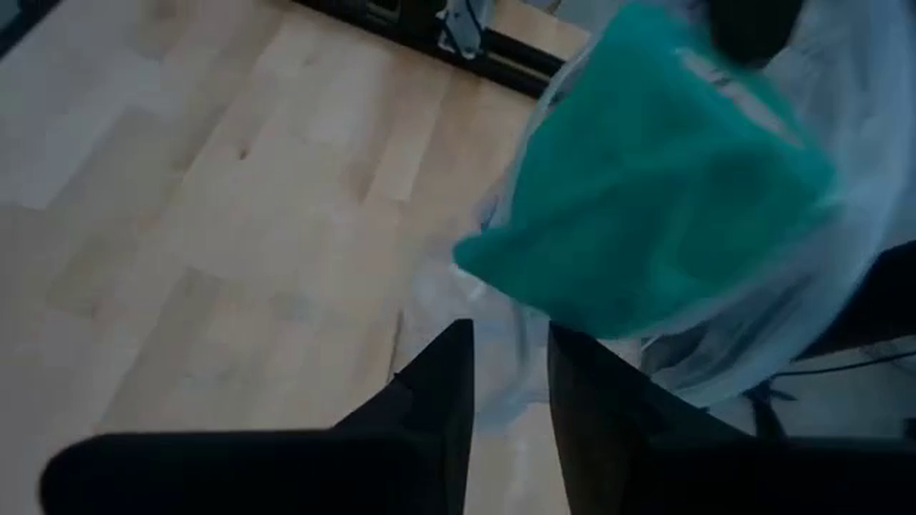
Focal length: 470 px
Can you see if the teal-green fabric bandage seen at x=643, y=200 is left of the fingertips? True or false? False.
